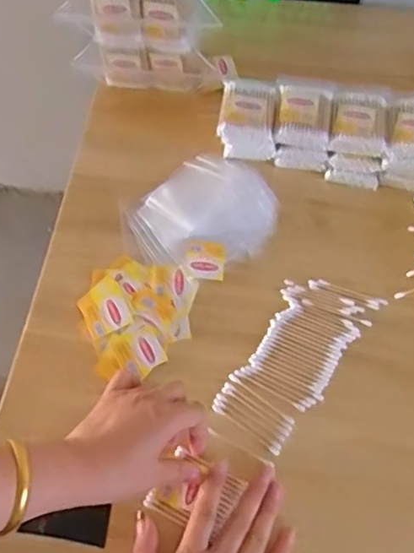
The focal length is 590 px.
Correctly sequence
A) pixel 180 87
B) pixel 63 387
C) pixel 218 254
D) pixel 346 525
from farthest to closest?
pixel 180 87 > pixel 218 254 > pixel 63 387 > pixel 346 525

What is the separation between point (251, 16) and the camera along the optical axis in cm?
82.1

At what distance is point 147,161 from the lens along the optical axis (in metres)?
0.686

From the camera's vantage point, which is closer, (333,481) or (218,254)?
(333,481)

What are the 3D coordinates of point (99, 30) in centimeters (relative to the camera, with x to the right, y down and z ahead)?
(-12.5, -28.3, 67.2)

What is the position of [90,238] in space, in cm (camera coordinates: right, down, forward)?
(-12.7, -4.1, 63.6)

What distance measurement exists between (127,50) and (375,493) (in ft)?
1.775

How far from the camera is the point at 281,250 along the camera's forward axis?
625 millimetres

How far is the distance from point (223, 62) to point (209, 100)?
57 millimetres

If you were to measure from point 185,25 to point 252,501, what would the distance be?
49.8 centimetres

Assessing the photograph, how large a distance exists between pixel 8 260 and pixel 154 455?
2.708 feet

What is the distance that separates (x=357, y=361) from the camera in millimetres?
569

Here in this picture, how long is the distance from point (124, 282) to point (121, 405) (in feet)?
0.521

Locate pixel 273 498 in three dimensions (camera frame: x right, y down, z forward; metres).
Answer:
(0.056, 0.187, 0.498)

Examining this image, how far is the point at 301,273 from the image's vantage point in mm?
612

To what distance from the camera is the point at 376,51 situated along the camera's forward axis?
79.2cm

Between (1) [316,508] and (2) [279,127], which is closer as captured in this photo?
(1) [316,508]

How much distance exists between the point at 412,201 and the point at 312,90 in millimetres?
164

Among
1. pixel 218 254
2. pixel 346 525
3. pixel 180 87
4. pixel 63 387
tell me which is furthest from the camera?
pixel 180 87

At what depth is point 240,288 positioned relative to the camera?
23.88 inches

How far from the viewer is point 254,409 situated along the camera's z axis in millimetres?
543

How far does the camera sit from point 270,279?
2.002 feet
